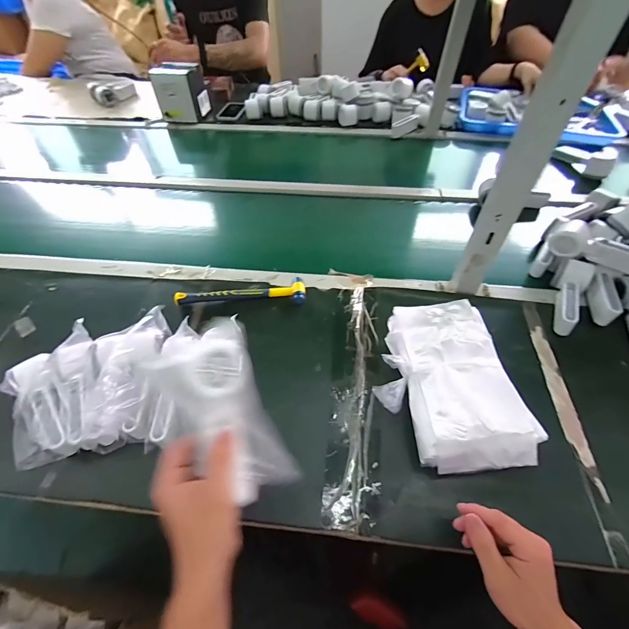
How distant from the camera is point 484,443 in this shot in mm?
429

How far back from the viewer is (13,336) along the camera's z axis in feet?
1.988

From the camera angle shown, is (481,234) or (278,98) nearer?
(481,234)

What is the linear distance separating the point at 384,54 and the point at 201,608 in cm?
180.0

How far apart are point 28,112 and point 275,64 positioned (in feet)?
5.195

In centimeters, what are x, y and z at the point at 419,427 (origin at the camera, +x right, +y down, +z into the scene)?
(14.1, 15.2, 44.3)

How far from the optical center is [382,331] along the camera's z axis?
1.901 ft

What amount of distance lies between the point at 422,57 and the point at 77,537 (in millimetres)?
1945

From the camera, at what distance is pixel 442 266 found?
0.893m

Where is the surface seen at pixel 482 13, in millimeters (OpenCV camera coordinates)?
(628, -1124, 1233)

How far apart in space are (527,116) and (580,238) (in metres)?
0.324

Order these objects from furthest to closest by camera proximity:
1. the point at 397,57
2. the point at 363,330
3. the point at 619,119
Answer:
the point at 397,57 → the point at 619,119 → the point at 363,330

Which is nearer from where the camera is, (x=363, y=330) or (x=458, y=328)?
(x=458, y=328)

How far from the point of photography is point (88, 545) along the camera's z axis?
1.084 m

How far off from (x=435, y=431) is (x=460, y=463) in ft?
0.172

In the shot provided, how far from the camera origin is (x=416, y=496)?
1.431 ft

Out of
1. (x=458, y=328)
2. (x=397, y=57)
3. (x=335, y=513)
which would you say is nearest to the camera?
(x=335, y=513)

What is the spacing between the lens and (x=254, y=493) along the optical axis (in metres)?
0.330

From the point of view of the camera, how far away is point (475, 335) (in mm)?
512

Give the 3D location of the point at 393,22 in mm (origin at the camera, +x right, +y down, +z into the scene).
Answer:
(314, -1161, 1313)

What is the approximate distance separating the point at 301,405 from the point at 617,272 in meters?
0.615

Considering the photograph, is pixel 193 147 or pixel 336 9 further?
pixel 336 9

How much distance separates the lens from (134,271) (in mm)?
693
